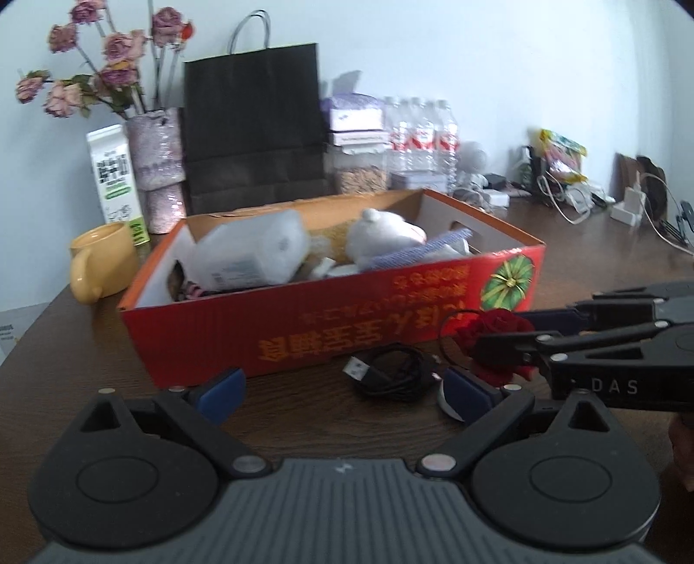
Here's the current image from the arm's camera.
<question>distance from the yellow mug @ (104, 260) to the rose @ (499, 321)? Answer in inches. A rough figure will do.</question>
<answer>17 inches</answer>
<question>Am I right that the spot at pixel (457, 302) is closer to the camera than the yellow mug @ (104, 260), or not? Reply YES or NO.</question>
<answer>YES</answer>
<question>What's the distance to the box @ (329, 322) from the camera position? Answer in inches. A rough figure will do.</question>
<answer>8 inches</answer>
